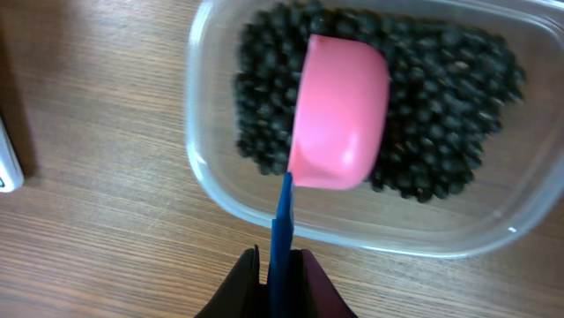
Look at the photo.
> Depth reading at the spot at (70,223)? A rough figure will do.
266 mm
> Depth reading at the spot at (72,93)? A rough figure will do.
208 mm
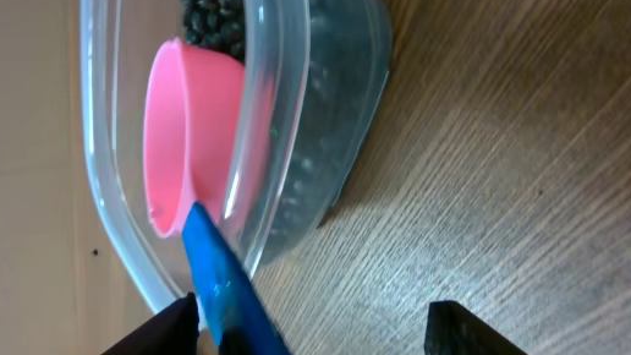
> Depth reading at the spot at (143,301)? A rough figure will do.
420 mm
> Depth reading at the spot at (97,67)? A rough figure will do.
172 mm
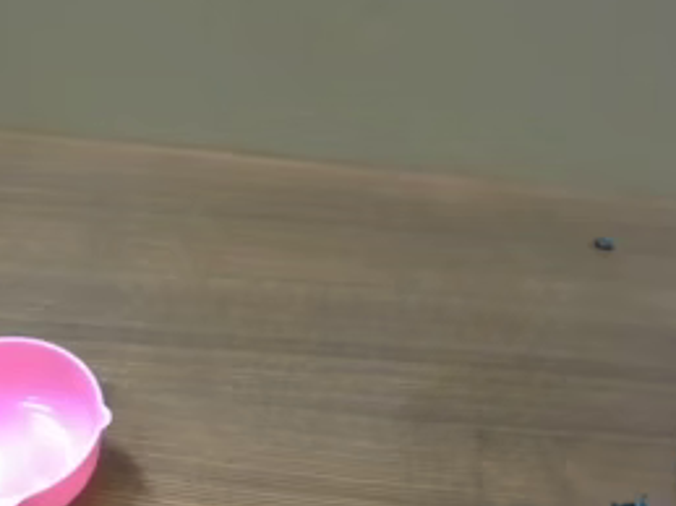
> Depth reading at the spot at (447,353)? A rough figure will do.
437 mm
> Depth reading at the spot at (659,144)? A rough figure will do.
630 mm
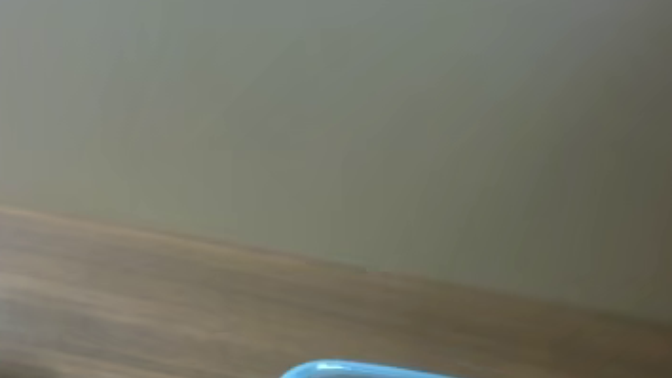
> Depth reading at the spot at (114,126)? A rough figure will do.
604 mm
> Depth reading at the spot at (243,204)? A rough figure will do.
626 mm
